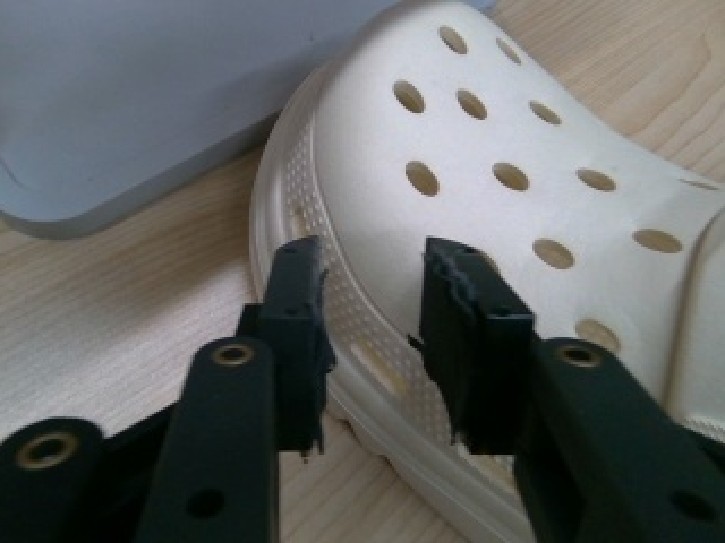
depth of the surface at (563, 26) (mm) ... 260
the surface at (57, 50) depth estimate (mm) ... 160
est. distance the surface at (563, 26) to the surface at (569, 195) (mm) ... 184
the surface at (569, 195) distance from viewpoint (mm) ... 121
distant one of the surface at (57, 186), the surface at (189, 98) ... surface at (189, 98)
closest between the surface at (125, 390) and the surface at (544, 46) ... surface at (125, 390)
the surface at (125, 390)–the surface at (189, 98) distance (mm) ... 101
